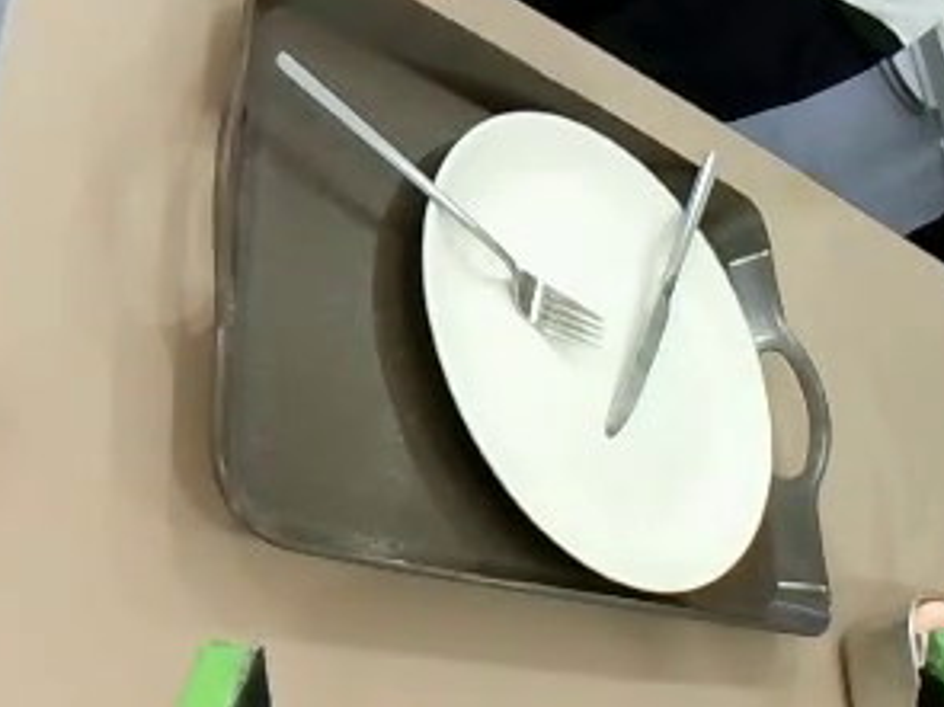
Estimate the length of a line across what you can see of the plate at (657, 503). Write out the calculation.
Real size ~ 25.2 cm
Edges: (489, 120), (704, 585)
Apparent size = sqrt((704 - 489)**2 + (585 - 120)**2) = 512 px
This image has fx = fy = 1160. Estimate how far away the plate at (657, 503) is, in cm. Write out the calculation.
Distance from the camera = focal length * real size / apparent size = 1160 * 25.2 / 512 = 57.1 cm
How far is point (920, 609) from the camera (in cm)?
66.3
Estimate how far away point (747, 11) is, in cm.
123.7
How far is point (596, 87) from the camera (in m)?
0.698
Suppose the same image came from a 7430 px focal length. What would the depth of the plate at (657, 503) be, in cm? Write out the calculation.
Distance from the camera = focal length * real size / apparent size = 7430 * 25.2 / 512 = 365.7 cm
